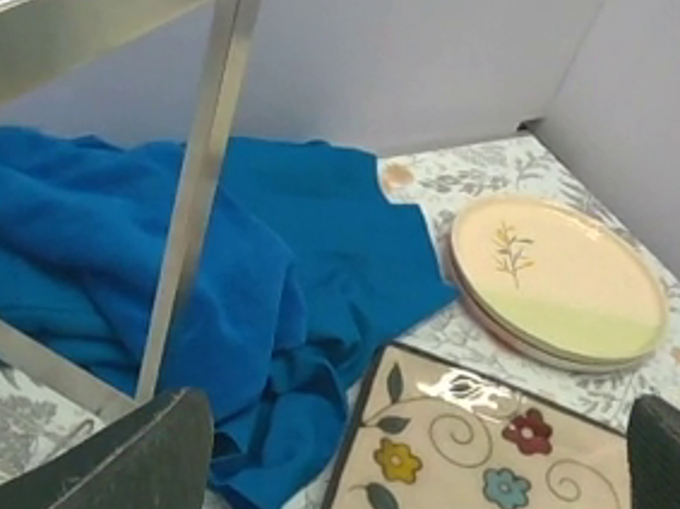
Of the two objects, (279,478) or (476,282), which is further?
(476,282)

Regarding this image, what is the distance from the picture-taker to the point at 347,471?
604 millimetres

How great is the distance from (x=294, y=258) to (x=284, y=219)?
0.055 m

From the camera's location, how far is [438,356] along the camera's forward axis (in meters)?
0.704

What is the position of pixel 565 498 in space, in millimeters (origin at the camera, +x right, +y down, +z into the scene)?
(159, 172, 646)

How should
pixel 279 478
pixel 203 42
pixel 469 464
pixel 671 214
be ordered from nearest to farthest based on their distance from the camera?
pixel 279 478 → pixel 469 464 → pixel 203 42 → pixel 671 214

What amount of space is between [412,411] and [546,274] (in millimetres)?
226

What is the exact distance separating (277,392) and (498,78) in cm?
48.9

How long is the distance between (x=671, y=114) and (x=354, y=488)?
1.822ft

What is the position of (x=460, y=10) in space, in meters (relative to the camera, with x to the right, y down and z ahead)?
(0.111, -0.223, 0.870)

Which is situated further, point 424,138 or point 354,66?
point 424,138

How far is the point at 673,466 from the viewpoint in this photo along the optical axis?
11.6 centimetres

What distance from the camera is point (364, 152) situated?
33.71 inches

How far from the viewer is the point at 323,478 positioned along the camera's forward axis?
611 millimetres

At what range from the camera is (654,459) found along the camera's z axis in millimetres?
126

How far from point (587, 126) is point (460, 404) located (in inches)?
18.32

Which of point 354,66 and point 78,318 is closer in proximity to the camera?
point 78,318

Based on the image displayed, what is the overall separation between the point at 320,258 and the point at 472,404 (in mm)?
158

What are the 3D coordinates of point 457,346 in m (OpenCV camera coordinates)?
(0.094, 0.074, 0.744)

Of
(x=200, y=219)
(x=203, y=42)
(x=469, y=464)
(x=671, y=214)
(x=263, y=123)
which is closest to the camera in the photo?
(x=200, y=219)

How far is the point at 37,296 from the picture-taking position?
61.2 cm

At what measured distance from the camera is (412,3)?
32.76 inches

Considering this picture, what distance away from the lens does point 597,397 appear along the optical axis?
748 millimetres
